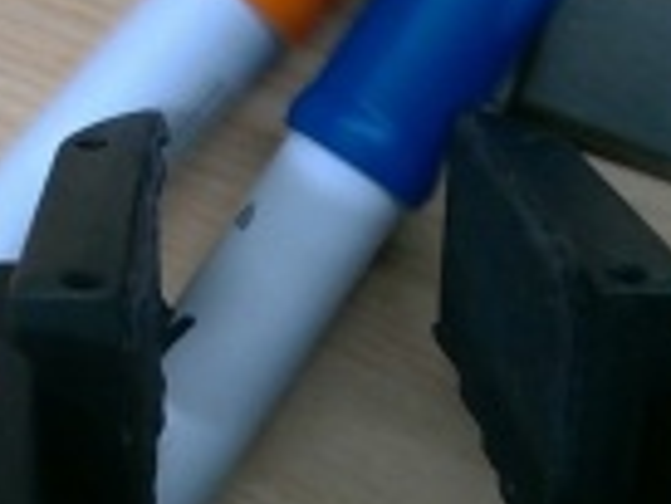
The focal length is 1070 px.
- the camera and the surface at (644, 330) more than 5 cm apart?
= yep
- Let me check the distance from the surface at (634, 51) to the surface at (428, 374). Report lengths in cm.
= 4.2
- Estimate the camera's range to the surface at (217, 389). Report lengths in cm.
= 11.0
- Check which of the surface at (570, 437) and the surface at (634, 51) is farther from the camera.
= surface at (634, 51)
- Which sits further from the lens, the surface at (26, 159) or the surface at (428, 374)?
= surface at (428, 374)
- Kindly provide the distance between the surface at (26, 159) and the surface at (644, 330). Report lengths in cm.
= 5.8
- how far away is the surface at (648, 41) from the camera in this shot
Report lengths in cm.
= 11.8
